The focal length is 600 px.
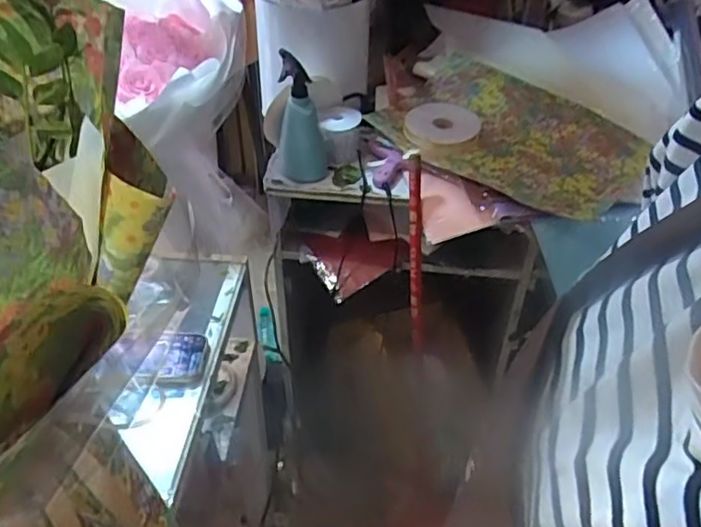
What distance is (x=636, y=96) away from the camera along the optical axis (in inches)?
49.84

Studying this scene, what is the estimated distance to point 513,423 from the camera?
1.455 metres

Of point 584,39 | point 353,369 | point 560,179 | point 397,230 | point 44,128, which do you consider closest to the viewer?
point 44,128

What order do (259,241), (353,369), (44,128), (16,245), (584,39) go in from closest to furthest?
1. (16,245)
2. (44,128)
3. (584,39)
4. (353,369)
5. (259,241)

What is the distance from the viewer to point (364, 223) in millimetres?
1277

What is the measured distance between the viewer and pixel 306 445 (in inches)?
60.73

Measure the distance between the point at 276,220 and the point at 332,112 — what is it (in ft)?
0.783

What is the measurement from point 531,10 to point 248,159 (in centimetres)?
124.6

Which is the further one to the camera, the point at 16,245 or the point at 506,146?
the point at 506,146

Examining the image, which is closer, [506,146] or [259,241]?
[506,146]

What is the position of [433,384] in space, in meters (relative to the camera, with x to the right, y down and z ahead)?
(0.192, 0.279, 1.402)

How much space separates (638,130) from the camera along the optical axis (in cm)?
122.0

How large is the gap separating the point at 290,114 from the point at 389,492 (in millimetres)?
957

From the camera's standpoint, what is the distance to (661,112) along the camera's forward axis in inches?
48.64

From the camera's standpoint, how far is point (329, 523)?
4.638 feet

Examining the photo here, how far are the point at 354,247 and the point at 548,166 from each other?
409mm

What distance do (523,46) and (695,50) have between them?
0.361 m

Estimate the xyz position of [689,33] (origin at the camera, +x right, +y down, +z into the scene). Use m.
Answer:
(0.749, -0.506, 1.334)

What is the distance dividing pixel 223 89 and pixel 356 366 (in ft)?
2.743

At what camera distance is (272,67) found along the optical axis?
47.23 inches

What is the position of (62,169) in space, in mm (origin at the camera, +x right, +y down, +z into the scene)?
(-168, -55, 354)

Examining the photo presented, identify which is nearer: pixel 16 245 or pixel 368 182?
pixel 16 245

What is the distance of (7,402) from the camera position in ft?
0.882
